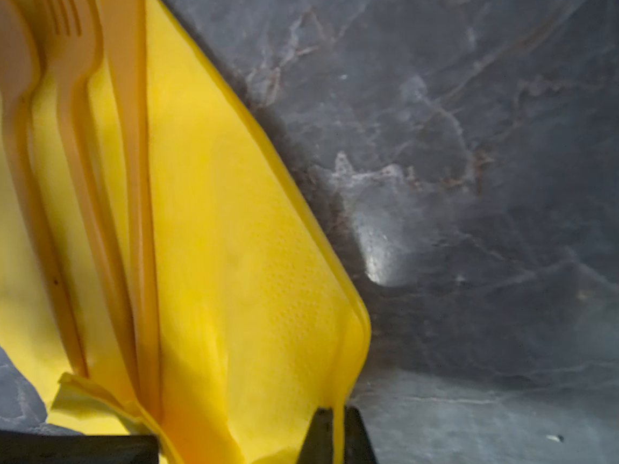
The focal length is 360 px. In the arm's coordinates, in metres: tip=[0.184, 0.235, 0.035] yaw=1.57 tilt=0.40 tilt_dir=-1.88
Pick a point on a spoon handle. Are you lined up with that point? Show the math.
Spoon handle: pixel (15, 111)
Going straight down, the gripper lands at: (346, 394)
Offset right in the picture ≈ -0.124 m
Offset up in the picture ≈ 0.071 m
Picture right, in the arm's axes = (cos(yaw), sin(yaw)) = (cos(1.57), sin(1.57)) = (0.001, 1.000)
Picture up, in the arm's axes = (-sin(yaw), cos(yaw)) = (-1.000, 0.001)
Move = offset right × picture right + offset up × picture up = -0.124 × (0.001, 1.000) + 0.071 × (-1.000, 0.001) = (-0.071, -0.124) m
New position = tip + move = (0.184, 0.235) + (-0.071, -0.124) = (0.113, 0.111) m
Length of the move = √((-0.071)² + (-0.124)²) = 0.143 m
Lined up (within 0.02 m)? 0.143 ≥ 0.02, so no
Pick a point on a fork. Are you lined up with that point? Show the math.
Fork: pixel (73, 50)
Going straight down, the gripper lands at: (346, 394)
Offset right in the picture ≈ -0.091 m
Offset up in the picture ≈ 0.088 m
Picture right, in the arm's axes = (cos(yaw), sin(yaw)) = (cos(1.57), sin(1.57)) = (0.001, 1.000)
Picture up, in the arm's axes = (-sin(yaw), cos(yaw)) = (-1.000, 0.001)
Move = offset right × picture right + offset up × picture up = -0.091 × (0.001, 1.000) + 0.088 × (-1.000, 0.001) = (-0.088, -0.091) m
New position = tip + move = (0.184, 0.235) + (-0.088, -0.091) = (0.096, 0.144) m
Length of the move = √((-0.088)² + (-0.091)²) = 0.127 m
Lined up (within 0.02 m)? 0.127 ≥ 0.02, so no
